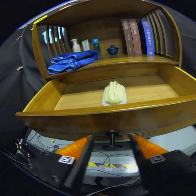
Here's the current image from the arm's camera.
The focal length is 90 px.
Q: Is the wooden drawer at [126, 114] nearer than 9 in to the camera or not?
A: yes
Q: Find how much deeper the point at [40, 92] is than the dark knob at [112, 134] in this image. Measure in inches. Tell me briefly.
A: Approximately 5.1 in.
Q: Estimate, in the real 3D scene, the distance from the countertop at [124, 59] to the dark knob at [112, 134]. Measure in inches. Tell me briefly.
A: It's about 11.3 in.
Q: How far does the camera sit from the countertop at [124, 59], in inches? Tell me briefly.
A: Depth: 11.3 in.
Q: What depth would a depth sensor at the camera report for the blue lidded cup at [112, 50], in inches? Tell me briefly.
A: It's roughly 16.2 in from the lens.
